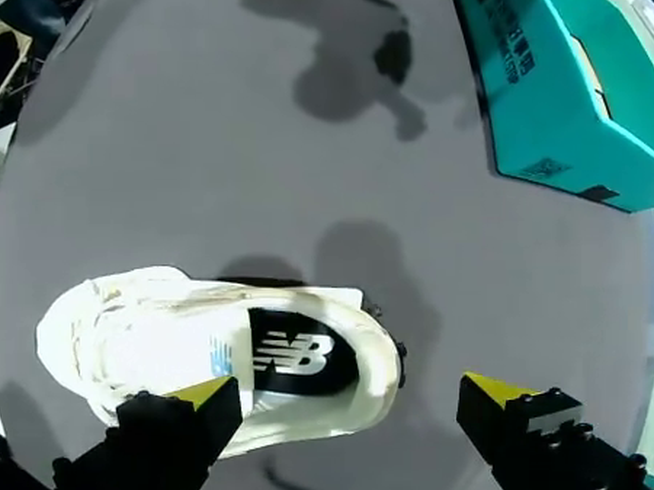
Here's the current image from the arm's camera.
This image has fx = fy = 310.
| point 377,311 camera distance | 23.9cm |
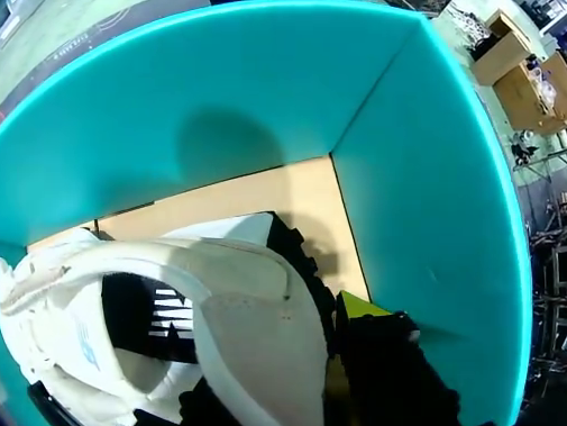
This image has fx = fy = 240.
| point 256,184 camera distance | 17.8cm |
